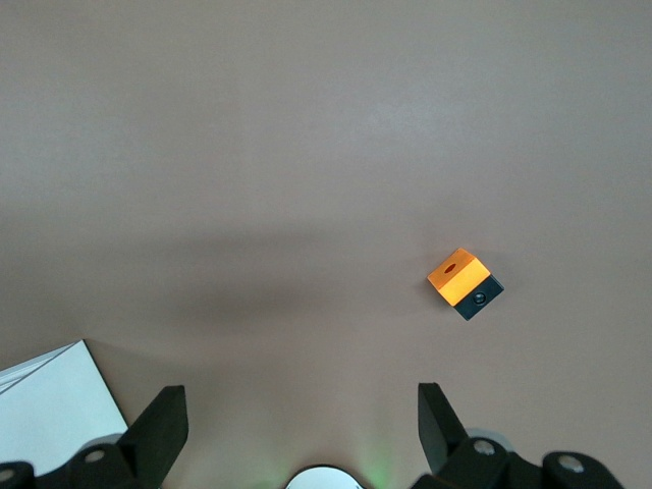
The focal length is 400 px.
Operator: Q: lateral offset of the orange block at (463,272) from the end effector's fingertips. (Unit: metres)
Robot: Close to 0.203 metres to the right.
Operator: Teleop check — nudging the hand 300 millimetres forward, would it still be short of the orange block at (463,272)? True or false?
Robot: true
